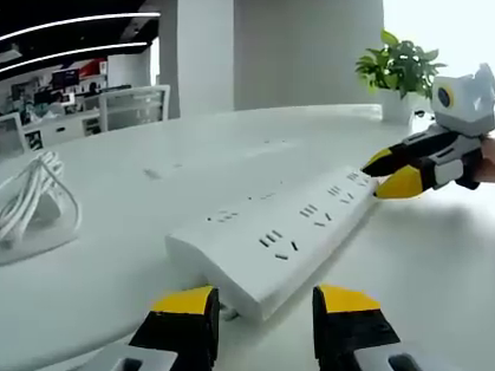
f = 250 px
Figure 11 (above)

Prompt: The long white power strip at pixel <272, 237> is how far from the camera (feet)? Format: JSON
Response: {"answer_ft": 0.5}

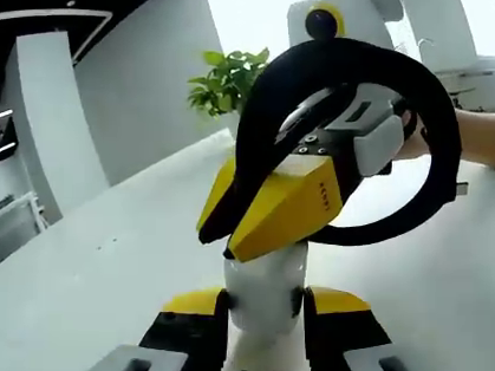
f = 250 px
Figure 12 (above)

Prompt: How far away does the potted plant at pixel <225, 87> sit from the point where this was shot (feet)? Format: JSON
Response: {"answer_ft": 2.6}

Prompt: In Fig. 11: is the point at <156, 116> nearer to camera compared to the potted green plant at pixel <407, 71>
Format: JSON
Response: {"answer": false}

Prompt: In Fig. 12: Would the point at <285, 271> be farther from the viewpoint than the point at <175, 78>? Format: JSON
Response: {"answer": false}

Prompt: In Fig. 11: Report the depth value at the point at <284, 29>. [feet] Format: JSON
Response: {"answer_ft": 8.7}

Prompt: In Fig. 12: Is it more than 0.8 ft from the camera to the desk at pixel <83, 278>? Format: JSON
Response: {"answer": true}

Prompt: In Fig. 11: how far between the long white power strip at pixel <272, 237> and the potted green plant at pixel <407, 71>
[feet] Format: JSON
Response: {"answer_ft": 2.8}

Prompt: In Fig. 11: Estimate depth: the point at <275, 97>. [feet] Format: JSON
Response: {"answer_ft": 10.3}

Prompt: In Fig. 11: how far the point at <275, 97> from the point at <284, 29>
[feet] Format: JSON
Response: {"answer_ft": 3.0}

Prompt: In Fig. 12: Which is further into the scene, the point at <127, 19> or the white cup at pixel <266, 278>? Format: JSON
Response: {"answer": "point at <127, 19>"}

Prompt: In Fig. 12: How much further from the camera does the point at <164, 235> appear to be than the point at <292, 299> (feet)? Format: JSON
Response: {"answer_ft": 0.8}

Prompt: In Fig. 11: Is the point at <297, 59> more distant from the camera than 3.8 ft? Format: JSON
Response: {"answer": true}

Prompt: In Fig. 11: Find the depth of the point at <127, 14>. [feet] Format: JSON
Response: {"answer_ft": 11.4}

